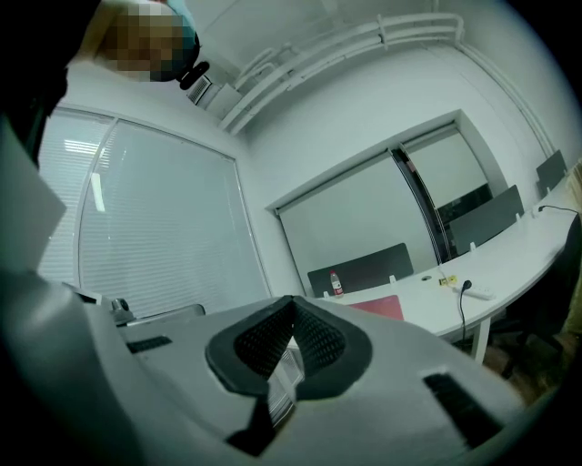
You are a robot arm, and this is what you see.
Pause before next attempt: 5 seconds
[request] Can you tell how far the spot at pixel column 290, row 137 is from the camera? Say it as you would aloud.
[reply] one thousand three hundred forty-one millimetres
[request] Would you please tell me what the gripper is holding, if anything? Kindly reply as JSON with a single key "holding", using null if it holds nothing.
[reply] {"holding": null}
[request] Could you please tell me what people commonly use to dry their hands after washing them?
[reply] A towel
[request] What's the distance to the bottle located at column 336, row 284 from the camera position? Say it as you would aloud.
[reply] one thousand twenty-two millimetres
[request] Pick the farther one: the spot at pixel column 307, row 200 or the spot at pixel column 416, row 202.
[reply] the spot at pixel column 307, row 200
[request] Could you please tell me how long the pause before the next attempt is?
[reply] The pause before the next attempt is 5 seconds.
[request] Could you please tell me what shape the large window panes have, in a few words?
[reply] Roughly rectangular
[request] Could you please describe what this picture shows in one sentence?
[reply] A wide-angle view from a gripper shows a white office with pale desks, dark divider panels, large windows with blinds, and a person partly visible at the upper left.
